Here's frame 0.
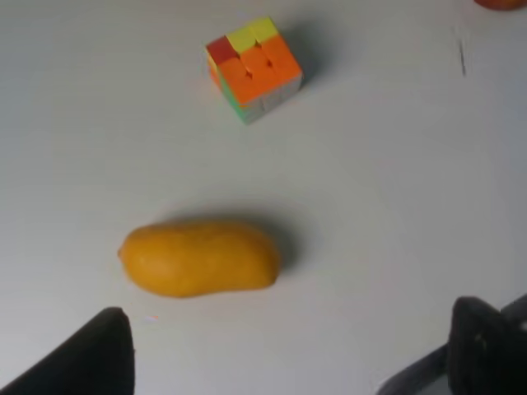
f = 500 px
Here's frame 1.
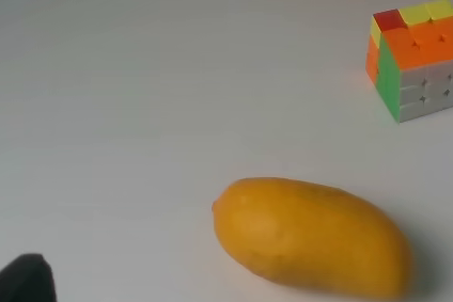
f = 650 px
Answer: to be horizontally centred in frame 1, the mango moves left.
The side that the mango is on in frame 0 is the left.
